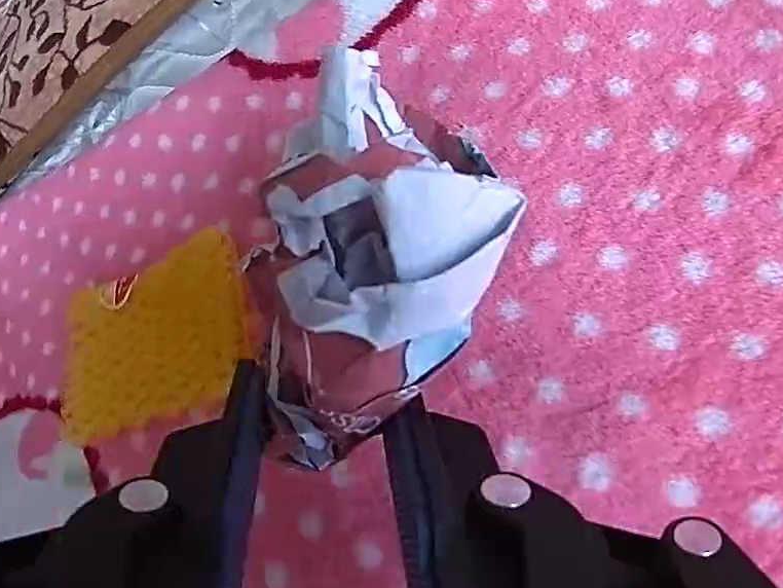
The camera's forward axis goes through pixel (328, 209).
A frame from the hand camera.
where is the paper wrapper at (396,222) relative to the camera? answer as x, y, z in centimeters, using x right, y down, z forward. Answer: (0.9, 0.1, 8.3)
